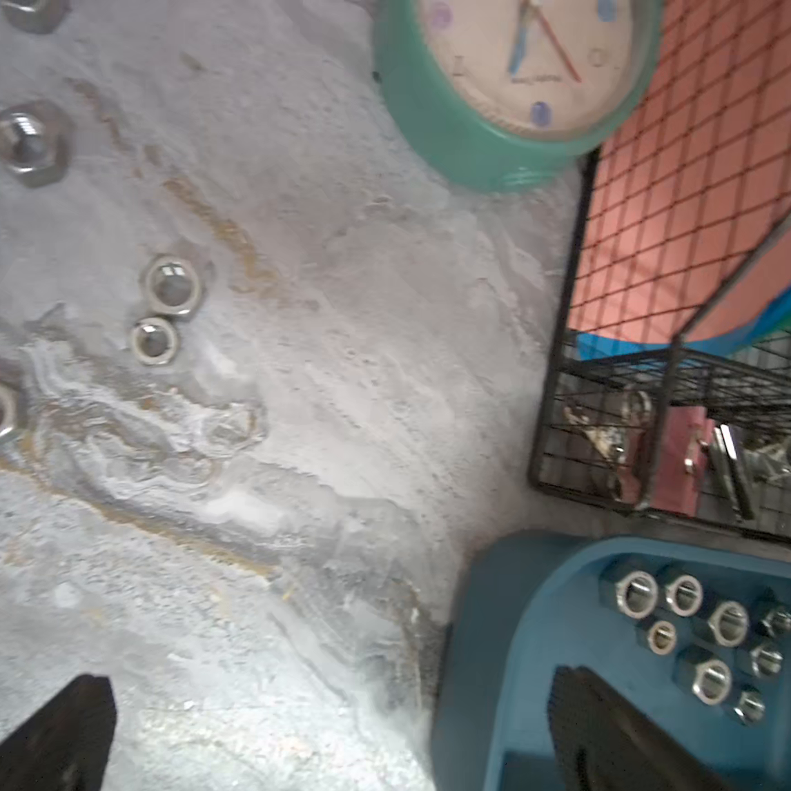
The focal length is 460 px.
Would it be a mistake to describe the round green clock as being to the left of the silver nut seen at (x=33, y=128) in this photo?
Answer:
yes
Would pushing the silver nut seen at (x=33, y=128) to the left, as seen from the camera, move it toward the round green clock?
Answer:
no
